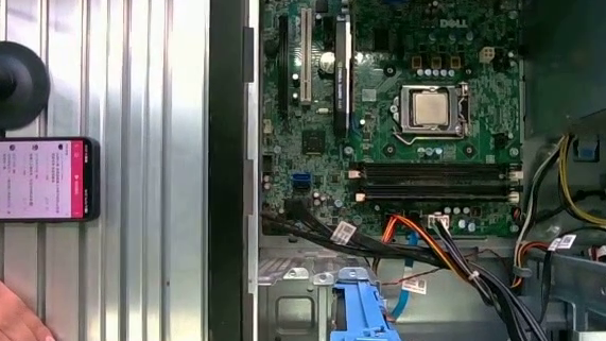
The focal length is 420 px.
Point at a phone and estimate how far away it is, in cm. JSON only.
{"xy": [48, 174], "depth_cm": 38.8}
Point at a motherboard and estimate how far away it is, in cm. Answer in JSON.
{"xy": [393, 80], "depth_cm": 39.4}
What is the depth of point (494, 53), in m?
0.387
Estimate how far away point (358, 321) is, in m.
0.183
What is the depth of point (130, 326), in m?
0.402
